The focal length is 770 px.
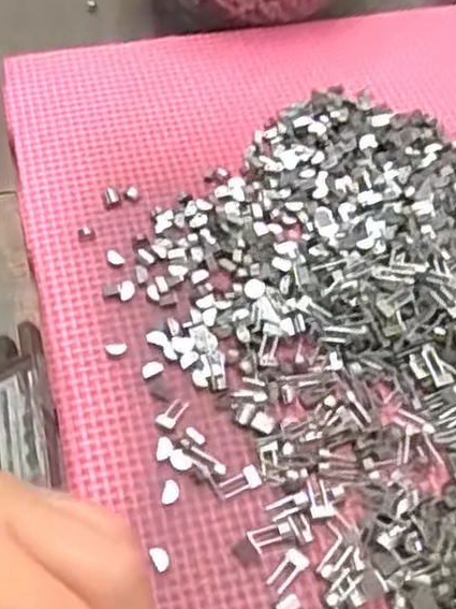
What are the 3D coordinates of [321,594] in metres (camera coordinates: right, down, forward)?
(0.025, 0.078, 0.209)

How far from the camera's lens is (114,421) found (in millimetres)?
231

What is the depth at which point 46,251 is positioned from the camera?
266 millimetres

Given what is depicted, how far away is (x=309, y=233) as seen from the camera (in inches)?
10.82

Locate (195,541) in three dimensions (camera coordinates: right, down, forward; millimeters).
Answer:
(-9, 66, 214)

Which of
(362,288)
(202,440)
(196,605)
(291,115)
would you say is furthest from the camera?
(291,115)

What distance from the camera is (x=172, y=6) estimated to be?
1.146 feet

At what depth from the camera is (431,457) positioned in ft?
0.772

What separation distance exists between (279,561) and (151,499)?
0.128 ft

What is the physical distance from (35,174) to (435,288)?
0.147 metres

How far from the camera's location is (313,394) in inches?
9.52

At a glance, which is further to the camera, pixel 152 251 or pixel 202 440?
pixel 152 251

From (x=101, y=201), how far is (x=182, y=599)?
0.140m

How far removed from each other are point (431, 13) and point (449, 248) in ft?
0.480

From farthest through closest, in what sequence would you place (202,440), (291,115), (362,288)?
(291,115), (362,288), (202,440)

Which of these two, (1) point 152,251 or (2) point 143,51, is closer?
(1) point 152,251

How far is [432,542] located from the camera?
216mm

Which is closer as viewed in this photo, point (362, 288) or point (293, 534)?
point (293, 534)

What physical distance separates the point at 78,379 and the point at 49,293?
36 millimetres

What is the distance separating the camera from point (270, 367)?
24.5cm

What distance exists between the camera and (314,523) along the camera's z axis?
220 mm

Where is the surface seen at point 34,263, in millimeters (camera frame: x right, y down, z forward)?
(-67, -14, 264)

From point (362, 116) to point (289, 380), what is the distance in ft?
0.389
